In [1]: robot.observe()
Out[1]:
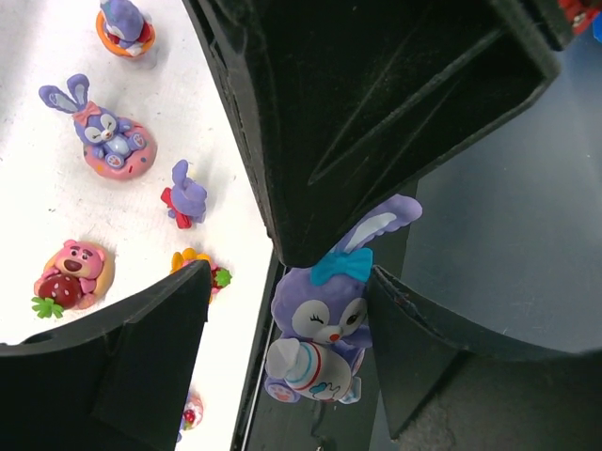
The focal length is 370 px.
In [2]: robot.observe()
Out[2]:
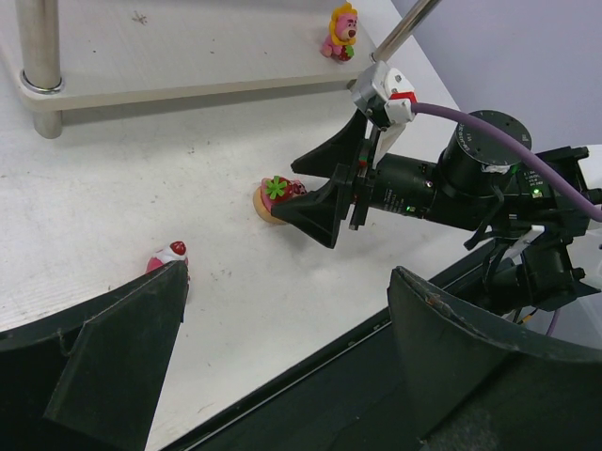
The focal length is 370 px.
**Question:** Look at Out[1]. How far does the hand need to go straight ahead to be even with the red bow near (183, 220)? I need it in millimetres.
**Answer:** around 144 millimetres

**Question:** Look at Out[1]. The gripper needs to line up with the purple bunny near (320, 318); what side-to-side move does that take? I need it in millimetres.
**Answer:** right: 13 millimetres

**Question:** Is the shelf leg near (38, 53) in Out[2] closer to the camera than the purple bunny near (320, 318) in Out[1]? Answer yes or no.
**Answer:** no

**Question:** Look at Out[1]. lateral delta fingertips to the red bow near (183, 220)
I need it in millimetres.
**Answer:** left: 107 millimetres

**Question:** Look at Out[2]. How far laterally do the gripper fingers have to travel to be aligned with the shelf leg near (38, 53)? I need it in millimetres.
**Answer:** left: 192 millimetres

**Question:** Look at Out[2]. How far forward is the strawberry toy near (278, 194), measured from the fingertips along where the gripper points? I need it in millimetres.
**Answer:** around 204 millimetres

